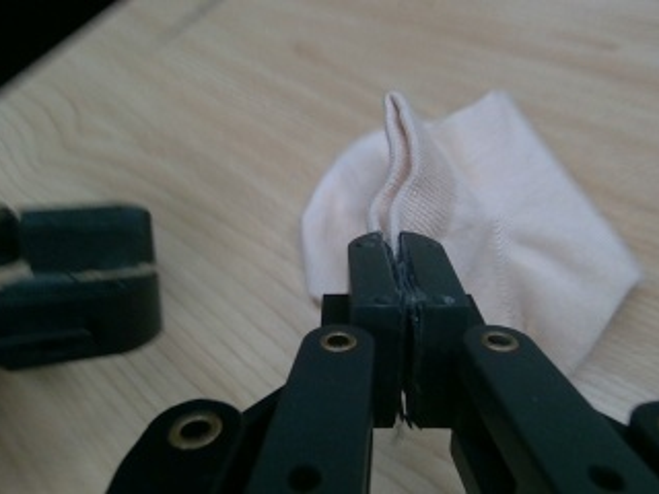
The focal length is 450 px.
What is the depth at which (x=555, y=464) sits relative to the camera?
4.7cm

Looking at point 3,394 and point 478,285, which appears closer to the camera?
point 478,285

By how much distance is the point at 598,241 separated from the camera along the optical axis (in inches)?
4.78

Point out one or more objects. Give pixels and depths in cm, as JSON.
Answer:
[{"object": "sock", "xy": [507, 217], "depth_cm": 13.9}]

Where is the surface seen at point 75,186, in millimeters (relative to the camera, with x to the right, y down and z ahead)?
(-125, -30, 228)

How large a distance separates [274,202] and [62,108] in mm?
169

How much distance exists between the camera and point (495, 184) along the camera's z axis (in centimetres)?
15.3

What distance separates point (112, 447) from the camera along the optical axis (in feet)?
0.499

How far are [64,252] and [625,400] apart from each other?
17.7 centimetres

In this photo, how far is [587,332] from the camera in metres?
0.108

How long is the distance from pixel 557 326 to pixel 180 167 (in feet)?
0.572

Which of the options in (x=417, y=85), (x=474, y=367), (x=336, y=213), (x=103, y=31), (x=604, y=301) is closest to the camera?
(x=474, y=367)

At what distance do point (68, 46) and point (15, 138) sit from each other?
0.083m

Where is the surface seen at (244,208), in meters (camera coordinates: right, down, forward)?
(-0.035, -0.016, 0.190)

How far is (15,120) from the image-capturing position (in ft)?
0.905

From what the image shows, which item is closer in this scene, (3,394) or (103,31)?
(3,394)

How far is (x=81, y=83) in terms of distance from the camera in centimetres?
27.7

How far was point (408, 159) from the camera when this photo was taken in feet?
0.501
